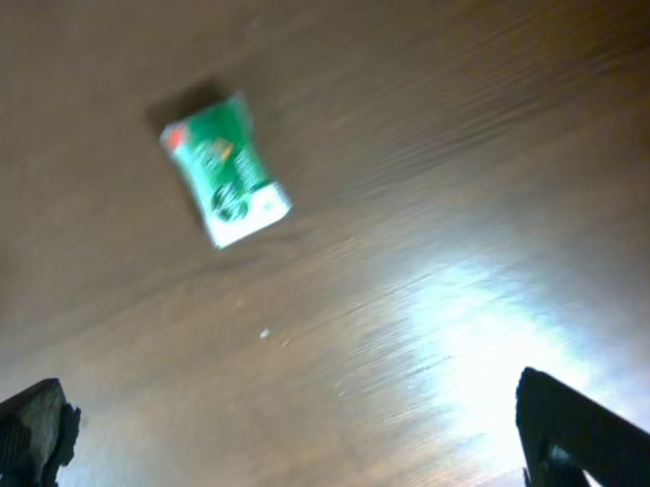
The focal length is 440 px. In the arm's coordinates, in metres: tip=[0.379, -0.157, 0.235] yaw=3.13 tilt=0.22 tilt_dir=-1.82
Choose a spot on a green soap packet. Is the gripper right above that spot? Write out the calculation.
Green soap packet: at (243, 202)
Going straight down, the gripper lands at: (259, 226)
Offset right in the image ≈ -0.010 m
Offset up in the image ≈ 0.017 m
Image right, in the arm's axes = (cos(yaw), sin(yaw)) = (cos(3.13), sin(3.13)) = (-1.000, 0.012)
Image up, in the arm's axes = (-sin(yaw), cos(yaw)) = (-0.012, -1.000)
Move = offset right × image right + offset up × image up = -0.010 × (-1.000, 0.012) + 0.017 × (-0.012, -1.000) = (0.010, -0.017) m
Target = tip + move = (0.379, -0.157) + (0.010, -0.017) = (0.389, -0.174) m
Distance to move = √(0.010² + (-0.017)²) = 0.01972 m
Lined up (within 0.02 m)? 0.01972 < 0.02, so yes
